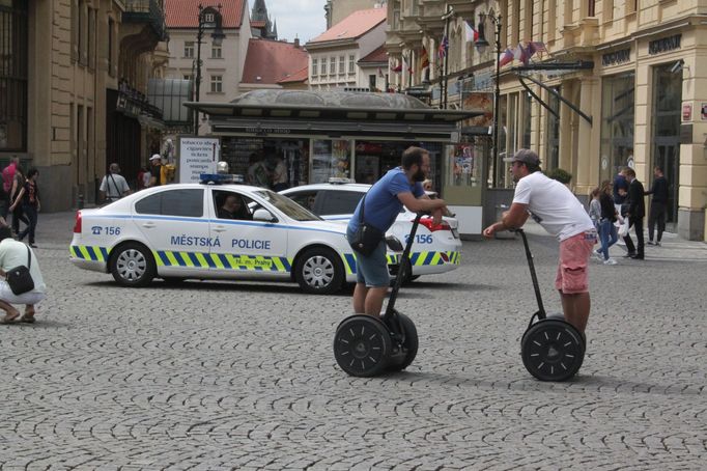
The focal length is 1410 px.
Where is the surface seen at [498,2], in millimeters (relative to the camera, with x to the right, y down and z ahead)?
(6055, -9744, 59000)

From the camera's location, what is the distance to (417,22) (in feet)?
251

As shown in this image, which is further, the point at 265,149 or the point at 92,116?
the point at 92,116

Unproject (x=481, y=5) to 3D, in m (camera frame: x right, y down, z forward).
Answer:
(5.74, -10.30, 63.19)

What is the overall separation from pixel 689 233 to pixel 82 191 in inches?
864

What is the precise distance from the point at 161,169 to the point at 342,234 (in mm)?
21002

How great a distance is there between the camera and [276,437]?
8180 millimetres

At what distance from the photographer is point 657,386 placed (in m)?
10.5

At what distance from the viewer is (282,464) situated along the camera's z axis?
742cm

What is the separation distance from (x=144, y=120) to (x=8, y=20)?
89.8 feet

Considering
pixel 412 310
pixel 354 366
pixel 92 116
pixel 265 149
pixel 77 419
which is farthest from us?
pixel 92 116

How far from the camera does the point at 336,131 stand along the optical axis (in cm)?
3133

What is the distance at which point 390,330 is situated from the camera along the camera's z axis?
10859 mm

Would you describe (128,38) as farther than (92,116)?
Yes

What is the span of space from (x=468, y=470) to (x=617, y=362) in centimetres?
490

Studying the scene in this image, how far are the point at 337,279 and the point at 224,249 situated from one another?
1.55 meters

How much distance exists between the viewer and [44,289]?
14.3 m

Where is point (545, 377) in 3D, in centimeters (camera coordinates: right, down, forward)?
(145, 107, 1064)

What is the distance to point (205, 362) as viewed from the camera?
11422 mm

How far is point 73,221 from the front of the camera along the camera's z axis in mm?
36969

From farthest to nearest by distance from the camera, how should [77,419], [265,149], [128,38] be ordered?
[128,38], [265,149], [77,419]

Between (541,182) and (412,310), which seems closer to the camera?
(541,182)

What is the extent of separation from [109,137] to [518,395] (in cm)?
4769
